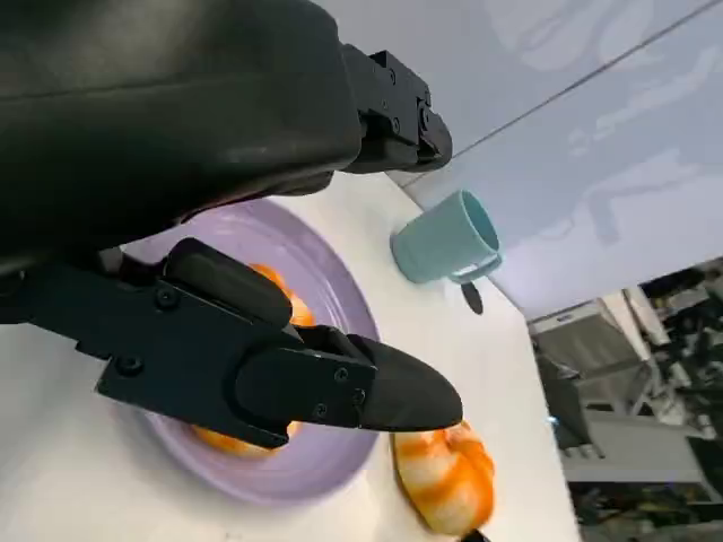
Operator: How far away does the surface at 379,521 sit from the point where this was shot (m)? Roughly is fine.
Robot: 0.31 m
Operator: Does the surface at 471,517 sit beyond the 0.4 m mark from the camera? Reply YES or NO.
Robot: NO
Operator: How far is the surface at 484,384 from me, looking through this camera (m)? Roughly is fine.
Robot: 0.53 m
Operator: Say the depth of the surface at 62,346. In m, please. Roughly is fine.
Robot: 0.20 m
